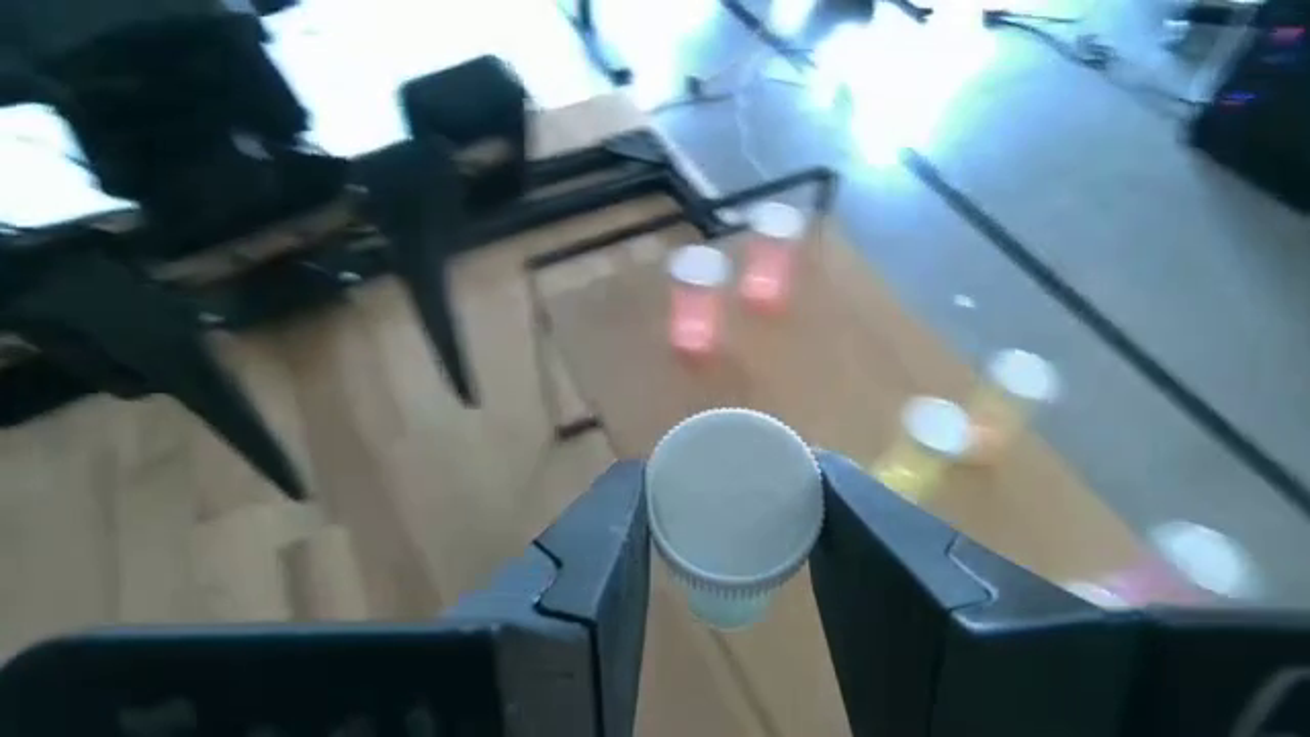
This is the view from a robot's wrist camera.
Input: Depth reading at the pale green bottle? (in meters)
Output: About 0.09 metres
